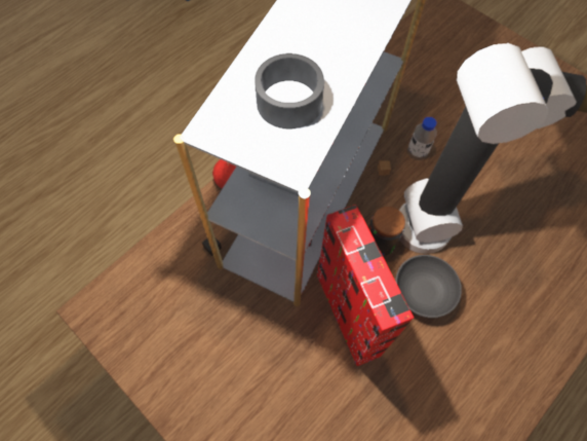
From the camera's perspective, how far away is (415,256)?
109.3 cm

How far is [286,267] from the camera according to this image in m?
1.12

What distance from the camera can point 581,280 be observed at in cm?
112.4

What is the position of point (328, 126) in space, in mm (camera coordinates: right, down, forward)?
(49, -129, 697)

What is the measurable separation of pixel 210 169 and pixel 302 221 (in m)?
1.42

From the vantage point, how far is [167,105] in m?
2.21

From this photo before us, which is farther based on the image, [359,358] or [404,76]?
[404,76]

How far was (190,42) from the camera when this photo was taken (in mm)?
2370

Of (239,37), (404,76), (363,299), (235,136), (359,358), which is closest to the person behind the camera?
(235,136)

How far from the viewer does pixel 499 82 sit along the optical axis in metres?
0.71

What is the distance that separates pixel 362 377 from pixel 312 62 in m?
0.64

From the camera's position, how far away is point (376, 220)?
1.05 metres

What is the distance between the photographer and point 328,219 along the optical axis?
846mm

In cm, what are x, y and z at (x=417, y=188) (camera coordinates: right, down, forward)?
(26.1, -6.7, 107.4)

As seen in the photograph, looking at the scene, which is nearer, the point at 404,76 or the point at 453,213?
the point at 453,213

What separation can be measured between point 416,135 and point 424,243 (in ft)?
0.84

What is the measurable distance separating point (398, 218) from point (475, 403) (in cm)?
39.3
